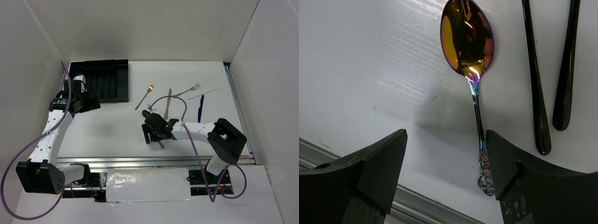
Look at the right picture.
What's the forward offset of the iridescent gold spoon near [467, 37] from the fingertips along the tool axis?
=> About 1.1 inches
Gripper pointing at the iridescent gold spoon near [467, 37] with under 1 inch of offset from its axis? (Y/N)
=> N
